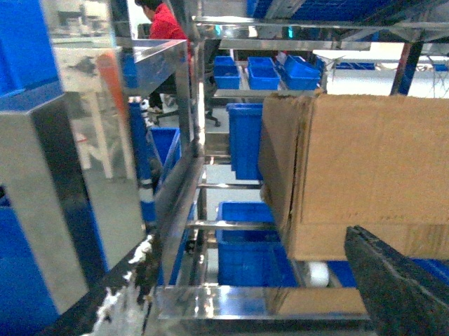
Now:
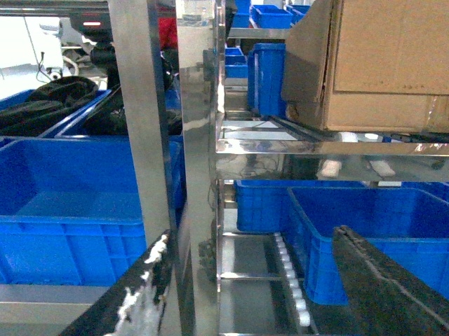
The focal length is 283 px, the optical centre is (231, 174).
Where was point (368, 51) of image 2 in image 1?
[340, 183]
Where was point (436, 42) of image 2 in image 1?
[417, 173]
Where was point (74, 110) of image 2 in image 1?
hidden
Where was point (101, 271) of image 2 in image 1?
out of view
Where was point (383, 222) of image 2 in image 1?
hidden
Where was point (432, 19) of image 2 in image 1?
[412, 150]
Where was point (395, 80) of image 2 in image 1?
[371, 211]
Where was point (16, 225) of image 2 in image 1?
out of view
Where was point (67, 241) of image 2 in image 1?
out of view
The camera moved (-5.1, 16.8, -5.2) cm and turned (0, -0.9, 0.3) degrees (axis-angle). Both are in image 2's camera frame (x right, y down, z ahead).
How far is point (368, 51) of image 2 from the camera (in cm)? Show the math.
Same point in image 1: (340, 183)
Lens distortion: small
Corrected for the turn = (340, 183) rotated by (0, 0.9, -0.3) degrees = (345, 182)
Shift in y = 182 − 51 = 131 px
Pixels from centre = 182 − 174 = 8 px
Depth = (focal length × move down − pixels from centre × move ahead) ÷ shift = (283 × 16.8 − 8 × (-5.2)) ÷ 131 = (4754.4 − (-41.6)) ÷ 131 = 4796 ÷ 131 = 36.6 cm
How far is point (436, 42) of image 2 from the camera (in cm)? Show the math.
Same point in image 1: (417, 173)
Lens distortion: small
Corrected for the turn = (417, 173) rotated by (0, 0.9, -0.3) degrees = (423, 172)
Shift in y = 172 − 42 = 130 px
Pixels from centre = 172 − 174 = -2 px
Depth = (focal length × move down − pixels from centre × move ahead) ÷ shift = (283 × 16.8 − (-2) × (-5.2)) ÷ 130 = (4754.4 − 10.4) ÷ 130 = 4744 ÷ 130 = 36.5 cm
